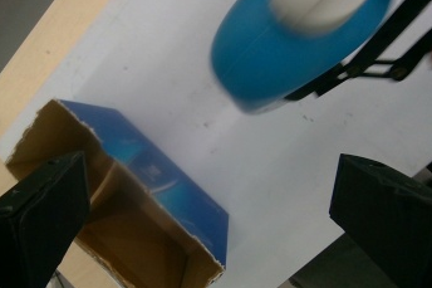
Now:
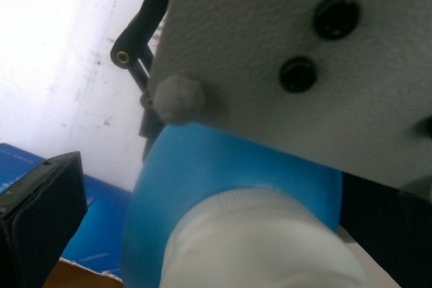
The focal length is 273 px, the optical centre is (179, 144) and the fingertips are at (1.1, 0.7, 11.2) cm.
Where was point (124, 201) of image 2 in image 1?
[199, 195]
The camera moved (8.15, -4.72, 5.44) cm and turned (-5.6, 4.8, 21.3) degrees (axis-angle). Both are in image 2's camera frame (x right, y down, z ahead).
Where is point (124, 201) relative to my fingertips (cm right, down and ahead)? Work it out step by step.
In image 1: (199, 195)
Lens distortion: small
With the camera's turn undone = (199, 195) rotated by (5.6, -4.8, -21.3) degrees = (188, 162)
Parallax in x = 188 - 124 = 64 px
Pixels from centre = 188 - 179 = 9 px
Depth = (focal length * move right - pixels from centre * move ahead) / parallax = (273 * 8.15 - 9 * 5.44) / 64 = (2224.95 - 48.96) / 64 = 2175.99 / 64 = 34.0 cm
Right of the camera = (x - centre x) * depth / focal length = (124 - 179) * 34.0 / 273 = -6.8 cm
Down from the camera = (y - centre y) * depth / focal length = (201 - 144) * 34.0 / 273 = 7.1 cm
Offset = (right, down, depth) - fingertips = (-6.8, 7.1, 34.0) - (1.1, 0.7, 11.2) = (-7.9, 6.4, 22.8) cm
Between the fingers? no
